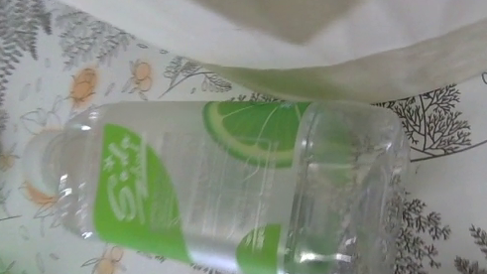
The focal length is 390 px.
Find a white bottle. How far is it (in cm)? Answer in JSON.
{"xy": [275, 193], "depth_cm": 10.5}
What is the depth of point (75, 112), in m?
0.23
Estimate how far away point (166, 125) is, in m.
0.12
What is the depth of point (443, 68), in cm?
11.8
